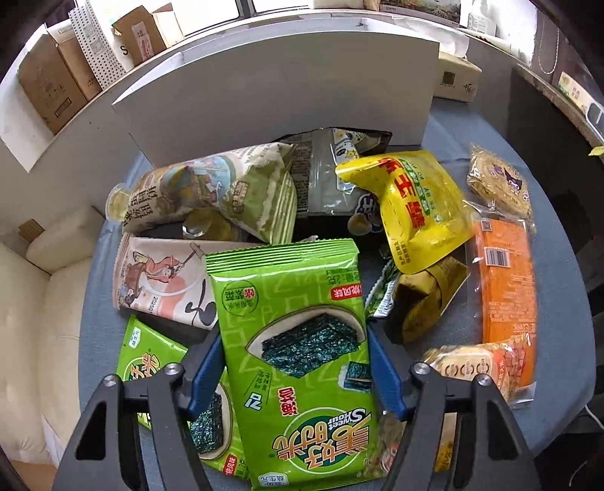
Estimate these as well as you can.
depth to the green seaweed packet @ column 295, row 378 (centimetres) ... 9.3
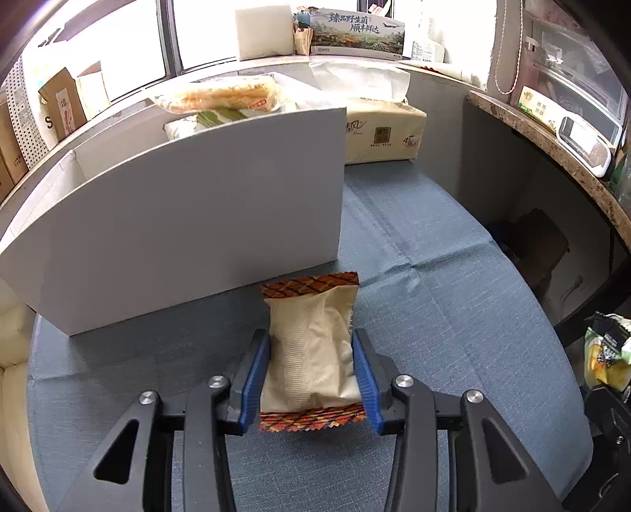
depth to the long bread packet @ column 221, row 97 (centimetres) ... 11.1
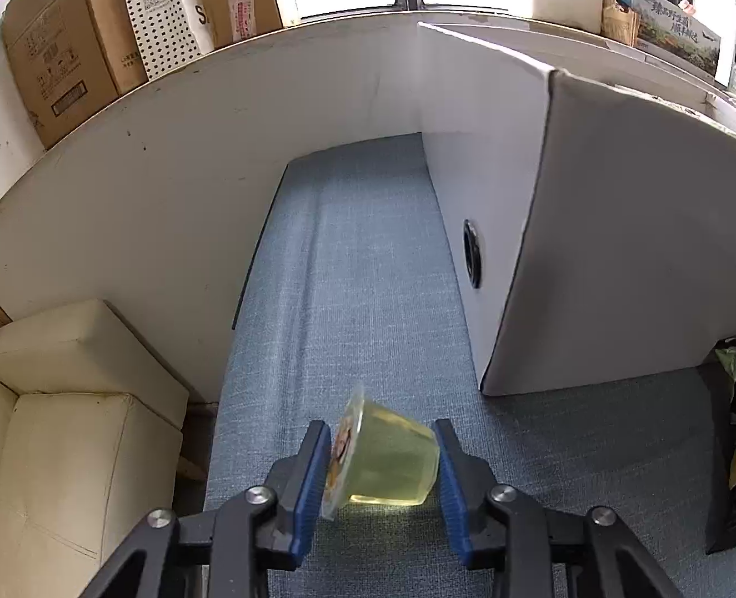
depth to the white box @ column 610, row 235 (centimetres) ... 6.4
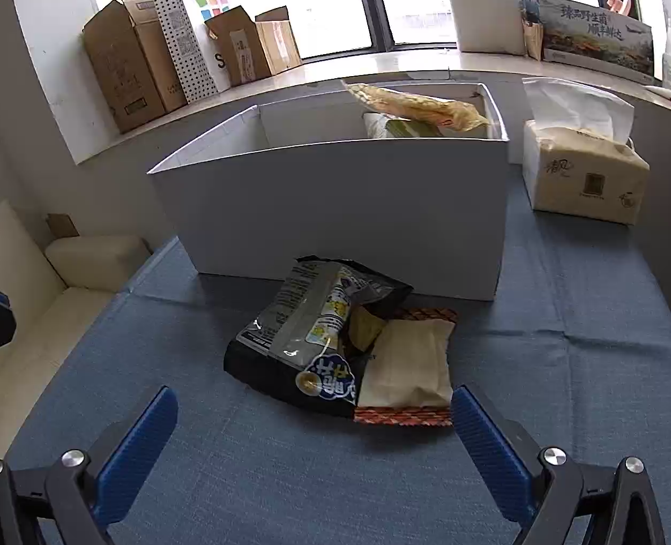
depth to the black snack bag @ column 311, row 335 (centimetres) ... 18.7
